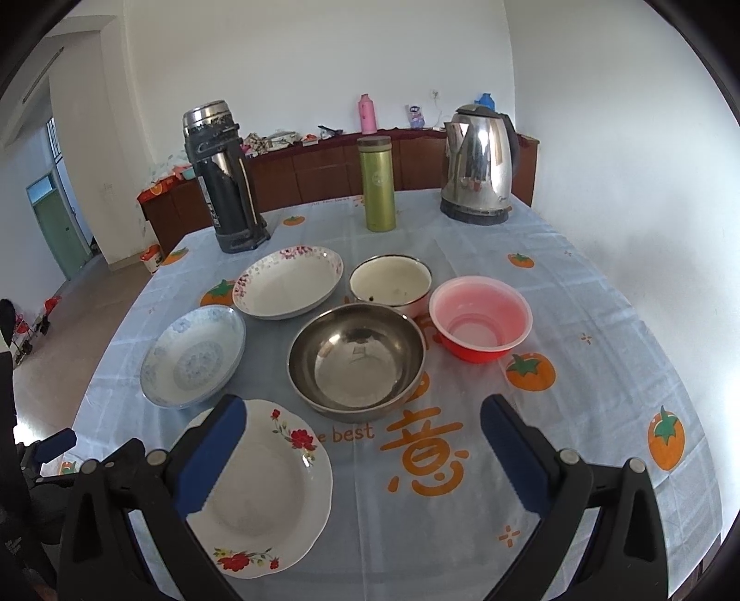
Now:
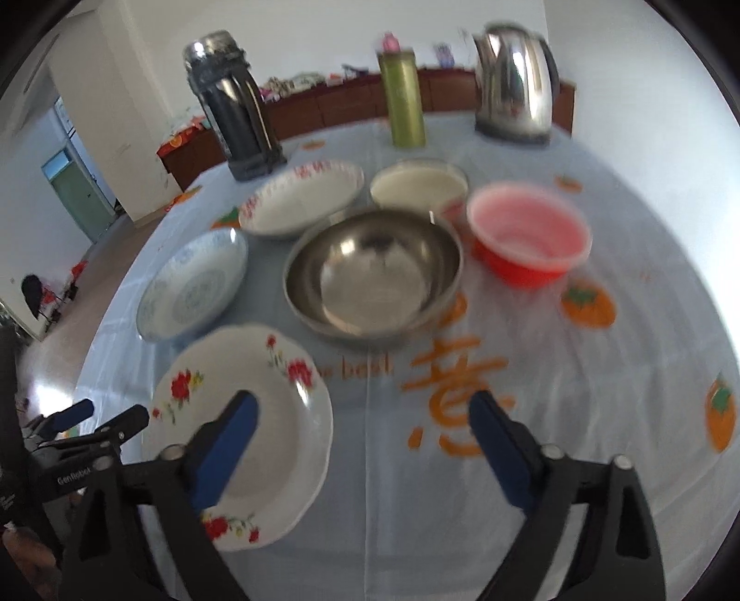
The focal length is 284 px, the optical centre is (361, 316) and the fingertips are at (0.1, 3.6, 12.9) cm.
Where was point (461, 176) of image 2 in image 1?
[426, 269]
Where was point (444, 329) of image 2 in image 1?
[411, 402]
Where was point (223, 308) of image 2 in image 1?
[226, 381]
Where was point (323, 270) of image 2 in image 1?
[317, 358]
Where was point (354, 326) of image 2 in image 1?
[341, 402]
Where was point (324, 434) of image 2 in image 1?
[326, 484]
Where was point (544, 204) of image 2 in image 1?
[494, 293]
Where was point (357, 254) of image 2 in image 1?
[343, 344]
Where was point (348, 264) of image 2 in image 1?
[336, 353]
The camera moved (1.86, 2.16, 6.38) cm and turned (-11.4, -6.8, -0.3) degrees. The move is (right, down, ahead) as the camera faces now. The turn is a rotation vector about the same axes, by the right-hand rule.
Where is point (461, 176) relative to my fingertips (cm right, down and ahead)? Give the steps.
Same point in image 1: (426, 269)
Lens distortion: too large to triangulate
Estimated depth ≈ 27.1 cm
Right of the camera ≈ 11.0 cm
Down from the camera ≈ -15.4 cm
From the fingertips = (right, down, depth) - fingertips = (11.0, -15.4, 27.1) - (0.1, 3.6, 12.9) = (10.9, -19.0, 14.2) cm
If I closed now, would that point be between the fingertips? no
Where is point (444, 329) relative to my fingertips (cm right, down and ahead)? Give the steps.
Same point in image 1: (411, 402)
Lens distortion: too large to triangulate
Estimated depth ≈ 21.7 cm
Right of the camera ≈ 6.5 cm
Down from the camera ≈ 1.0 cm
From the fingertips = (right, down, depth) - fingertips = (6.5, 1.0, 21.7) - (0.1, 3.6, 12.9) = (6.4, -2.6, 8.8) cm
If I closed now, would that point be between the fingertips? no
